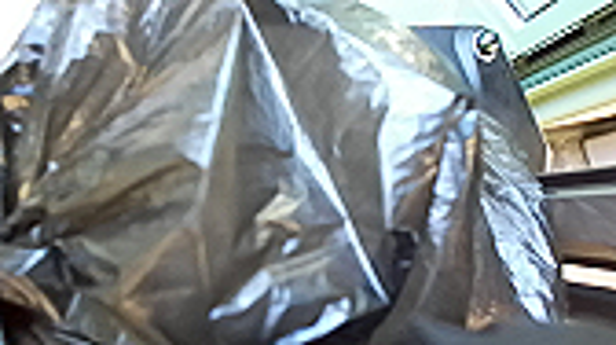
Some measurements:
The scene depth at pixel (478, 93) is 54.9 cm.
The scene depth at pixel (522, 93) is 59.8 cm.
The scene depth at pixel (474, 53) is 56.5 cm.
The scene depth at pixel (526, 115) is 59.5 cm.
The scene depth at pixel (537, 133) is 60.5 cm.
